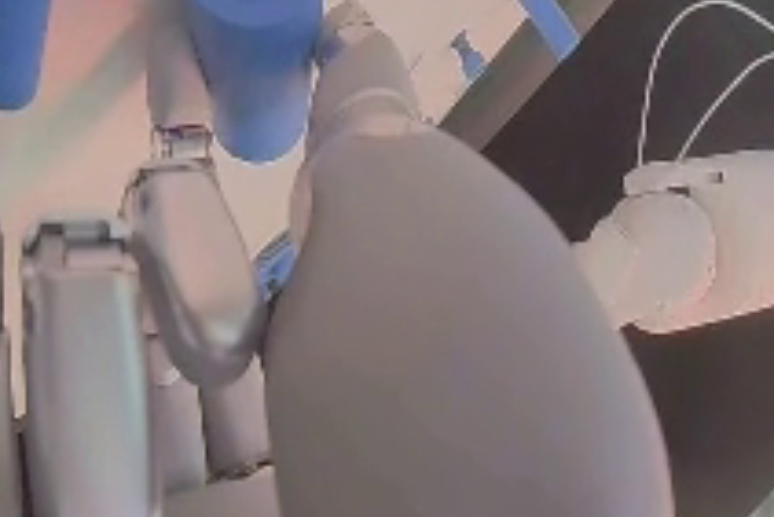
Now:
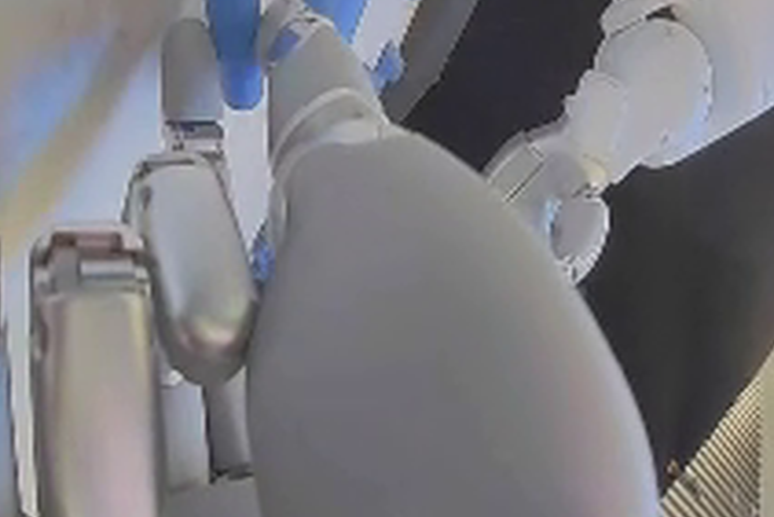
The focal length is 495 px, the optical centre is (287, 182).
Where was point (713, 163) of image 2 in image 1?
[690, 360]
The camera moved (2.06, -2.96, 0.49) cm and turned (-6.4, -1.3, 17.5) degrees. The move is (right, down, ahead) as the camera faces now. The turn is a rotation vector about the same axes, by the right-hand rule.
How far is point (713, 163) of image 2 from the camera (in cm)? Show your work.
Match in image 1: (690, 360)
Lens distortion: too large to triangulate
Depth ≈ 85.9 cm
